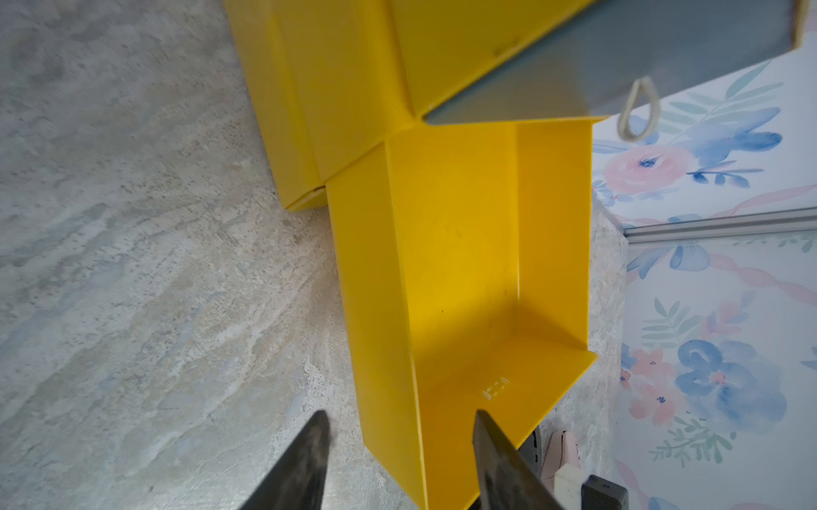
- Do I correct left or right to get aligned with the yellow drawer at column 460, row 265?
= right
- I need the approach-axis distance from the fingertips to the yellow drawer at column 460, row 265. Report lengths in cm. Digits only.
= 13.1
